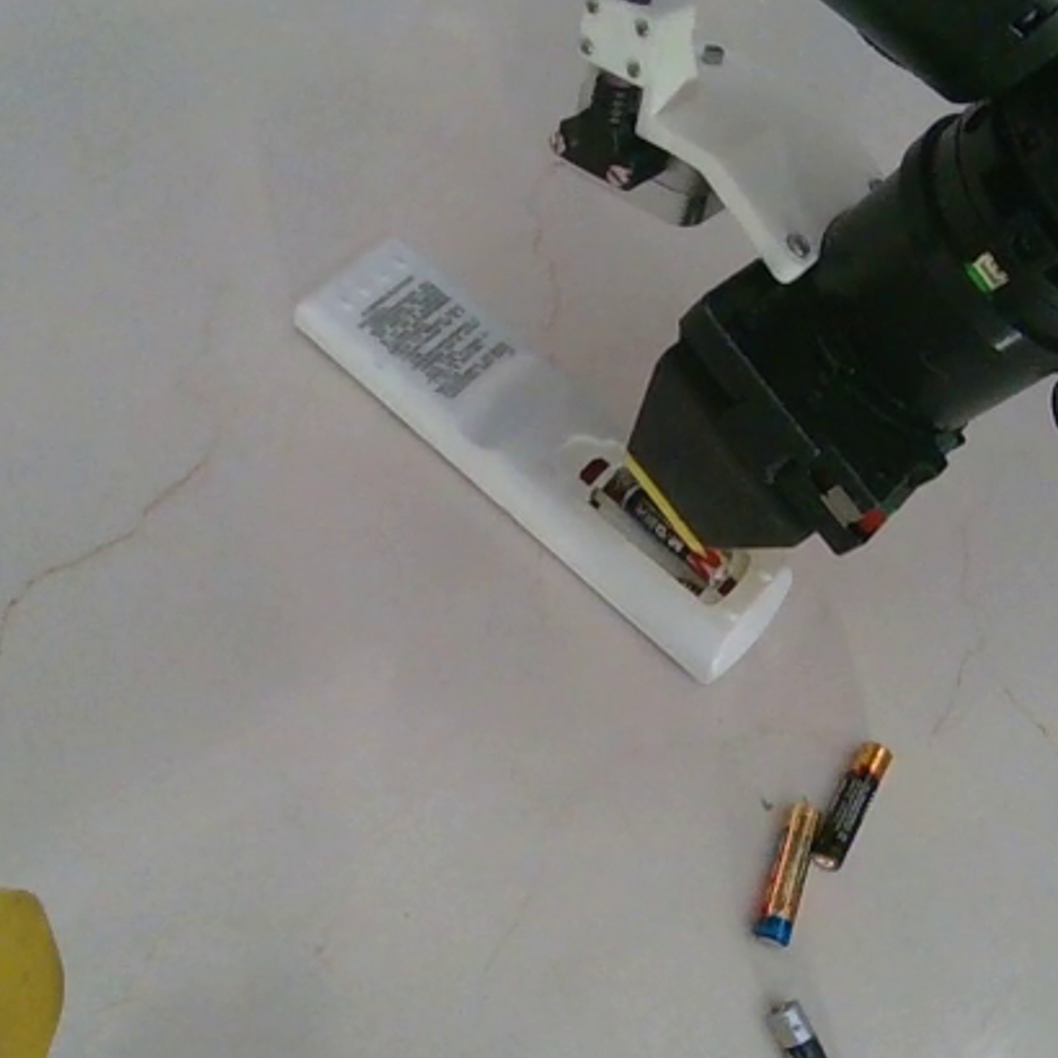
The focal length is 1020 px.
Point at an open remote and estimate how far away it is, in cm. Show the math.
Position in the image: (496, 419)
Endpoints: (341, 271), (758, 638)
Size in the image = sqrt((758 - 341)^2 + (638 - 271)^2) = 555 px
Physical size ≈ 18.0 cm
Distance = focal length * physical size / size in the image = 1020 * 18.0 / 555 = 33.1 cm
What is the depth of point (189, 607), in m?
0.292
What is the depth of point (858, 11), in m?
0.164
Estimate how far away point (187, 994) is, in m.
0.253
